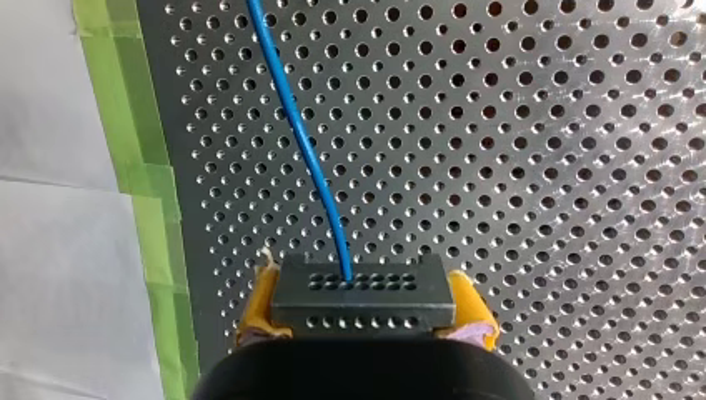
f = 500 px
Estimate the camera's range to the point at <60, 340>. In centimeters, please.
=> Approximately 50.8 cm.
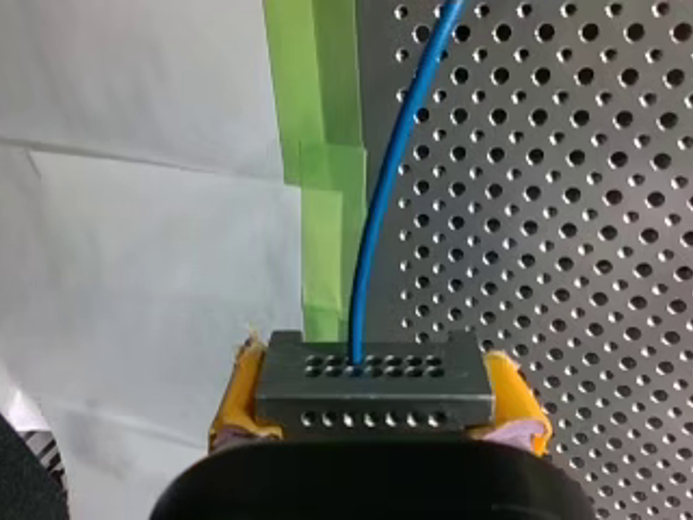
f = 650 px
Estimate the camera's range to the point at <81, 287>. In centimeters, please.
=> Approximately 49.7 cm.
